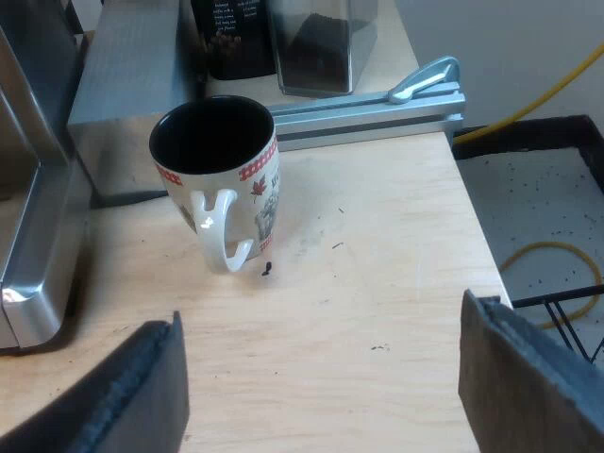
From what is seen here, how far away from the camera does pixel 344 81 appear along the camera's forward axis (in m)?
0.537

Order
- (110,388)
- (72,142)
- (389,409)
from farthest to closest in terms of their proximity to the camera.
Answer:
(72,142) → (389,409) → (110,388)

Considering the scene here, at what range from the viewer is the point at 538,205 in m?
1.452

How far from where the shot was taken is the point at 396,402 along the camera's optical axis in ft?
1.134

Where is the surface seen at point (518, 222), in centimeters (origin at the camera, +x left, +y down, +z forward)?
(-51.0, -3.6, 142.1)

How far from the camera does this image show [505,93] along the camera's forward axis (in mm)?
1329

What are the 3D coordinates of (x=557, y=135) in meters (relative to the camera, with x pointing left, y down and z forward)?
(-0.650, -0.267, 1.529)

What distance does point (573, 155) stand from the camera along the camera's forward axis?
1.562 metres

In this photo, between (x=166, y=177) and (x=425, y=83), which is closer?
(x=166, y=177)

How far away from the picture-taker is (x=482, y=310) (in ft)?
0.346

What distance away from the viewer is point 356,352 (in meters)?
0.372

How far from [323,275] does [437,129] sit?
18.7cm

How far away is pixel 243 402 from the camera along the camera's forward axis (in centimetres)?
35.5

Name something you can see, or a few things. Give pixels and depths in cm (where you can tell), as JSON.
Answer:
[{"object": "white patterned mug", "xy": [219, 175], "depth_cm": 34.9}, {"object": "yellow cable", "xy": [553, 244]}]

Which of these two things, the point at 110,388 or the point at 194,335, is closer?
the point at 110,388

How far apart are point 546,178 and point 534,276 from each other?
13.18 inches

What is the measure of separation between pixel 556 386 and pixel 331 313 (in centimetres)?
31.7

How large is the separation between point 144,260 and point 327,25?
0.833 feet
